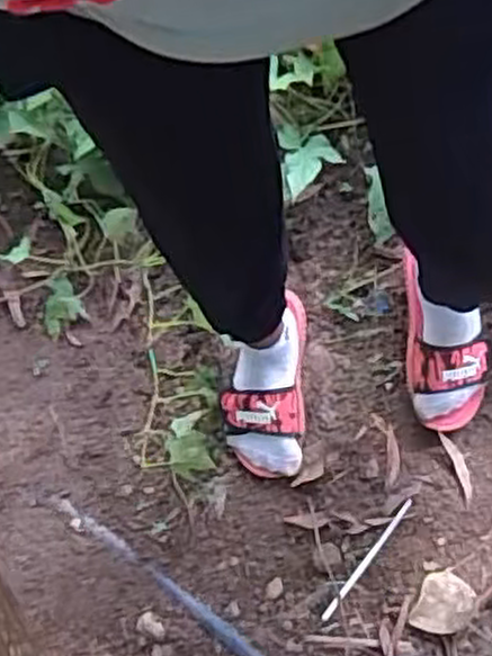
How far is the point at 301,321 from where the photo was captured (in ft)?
4.024

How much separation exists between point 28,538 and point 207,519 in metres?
0.269

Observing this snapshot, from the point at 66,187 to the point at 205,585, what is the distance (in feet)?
2.068

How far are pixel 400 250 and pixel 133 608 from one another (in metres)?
0.623

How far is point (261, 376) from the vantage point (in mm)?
1177

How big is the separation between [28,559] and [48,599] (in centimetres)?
6.7

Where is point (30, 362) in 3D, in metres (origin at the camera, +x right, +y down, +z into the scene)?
(-0.323, 0.060, 1.349)

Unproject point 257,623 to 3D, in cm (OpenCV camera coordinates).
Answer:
(1.2, 39.9, 111.0)

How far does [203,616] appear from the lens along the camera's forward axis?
1136 mm

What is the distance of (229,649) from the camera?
3.634 feet

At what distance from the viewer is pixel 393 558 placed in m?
1.105

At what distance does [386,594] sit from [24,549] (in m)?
0.528

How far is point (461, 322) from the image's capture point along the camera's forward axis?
1.087 m

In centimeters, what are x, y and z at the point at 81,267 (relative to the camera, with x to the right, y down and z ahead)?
(-24.0, -8.2, 134.1)

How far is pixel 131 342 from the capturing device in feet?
4.289

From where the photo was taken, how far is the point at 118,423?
50.06 inches

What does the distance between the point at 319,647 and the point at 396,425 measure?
32.3cm

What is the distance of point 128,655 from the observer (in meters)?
1.139
